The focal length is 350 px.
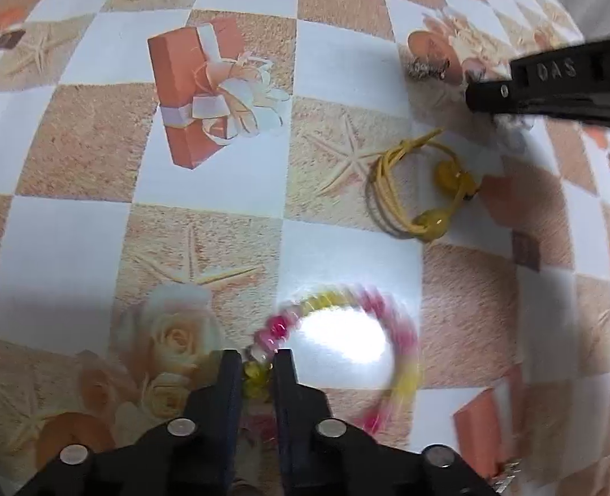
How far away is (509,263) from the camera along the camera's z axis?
0.174 metres

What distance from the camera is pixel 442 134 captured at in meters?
0.186

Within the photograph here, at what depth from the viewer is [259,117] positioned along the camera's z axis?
0.162 meters

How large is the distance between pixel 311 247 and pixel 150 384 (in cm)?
8.8

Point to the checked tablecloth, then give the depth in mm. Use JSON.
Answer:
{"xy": [85, 235], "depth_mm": 129}

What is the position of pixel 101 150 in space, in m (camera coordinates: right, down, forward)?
(-0.094, -0.048, 0.140)

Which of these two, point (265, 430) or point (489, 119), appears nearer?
point (265, 430)

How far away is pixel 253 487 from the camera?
118mm

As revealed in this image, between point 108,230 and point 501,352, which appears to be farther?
point 501,352

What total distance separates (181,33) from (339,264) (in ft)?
0.522

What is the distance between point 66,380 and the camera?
111mm

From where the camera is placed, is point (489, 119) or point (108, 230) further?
point (489, 119)

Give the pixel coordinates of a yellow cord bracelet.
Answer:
(416,187)

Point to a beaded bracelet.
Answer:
(340, 354)

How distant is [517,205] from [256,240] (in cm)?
16.1

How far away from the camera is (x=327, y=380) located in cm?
13.6

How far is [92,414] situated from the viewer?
0.363 feet

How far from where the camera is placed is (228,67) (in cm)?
16.7

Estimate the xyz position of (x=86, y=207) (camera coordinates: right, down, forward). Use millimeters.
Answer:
(-96, -20, 132)

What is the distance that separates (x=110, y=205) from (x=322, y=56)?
14.2cm
